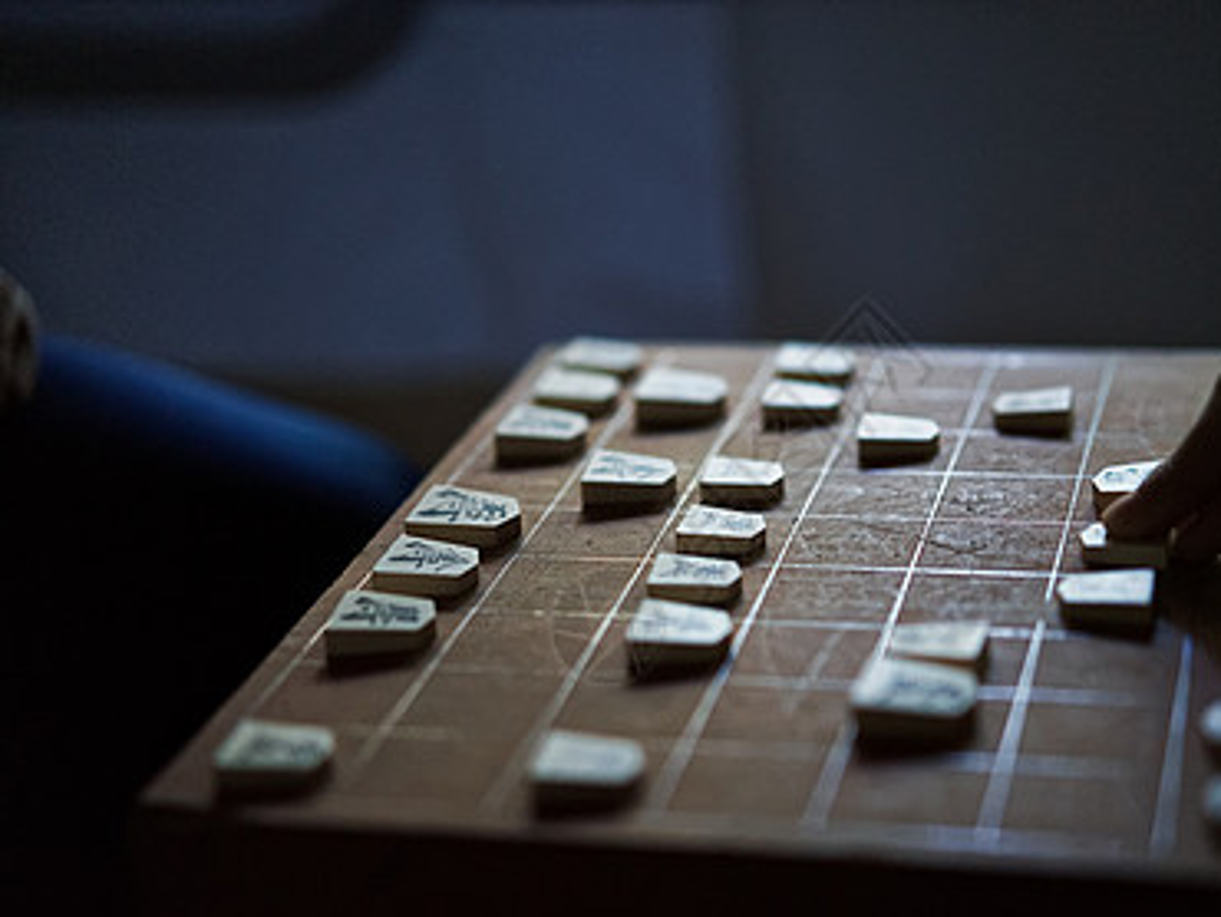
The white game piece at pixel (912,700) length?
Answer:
About 28 mm.
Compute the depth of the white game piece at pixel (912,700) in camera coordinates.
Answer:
I'd estimate 681 mm.
